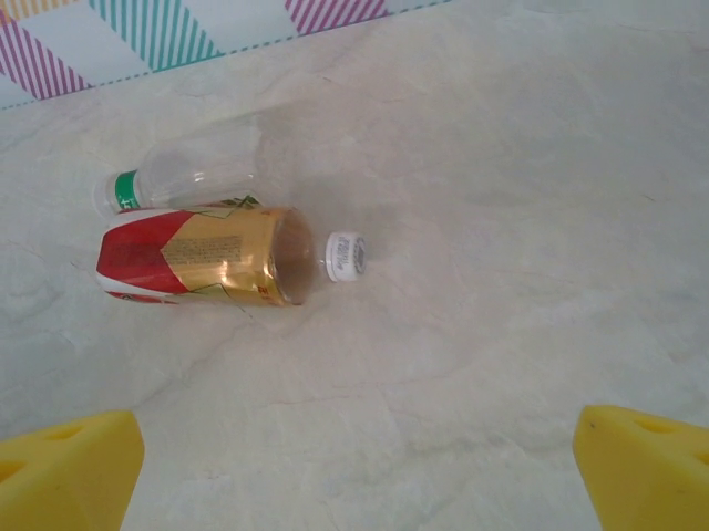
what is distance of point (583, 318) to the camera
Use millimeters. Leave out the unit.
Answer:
247
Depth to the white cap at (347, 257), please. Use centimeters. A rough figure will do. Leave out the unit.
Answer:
26
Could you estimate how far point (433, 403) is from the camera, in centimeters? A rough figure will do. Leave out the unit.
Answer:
26
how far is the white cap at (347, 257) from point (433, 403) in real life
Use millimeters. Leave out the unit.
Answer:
101
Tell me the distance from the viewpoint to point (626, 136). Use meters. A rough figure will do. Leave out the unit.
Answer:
0.27
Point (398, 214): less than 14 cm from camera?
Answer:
no
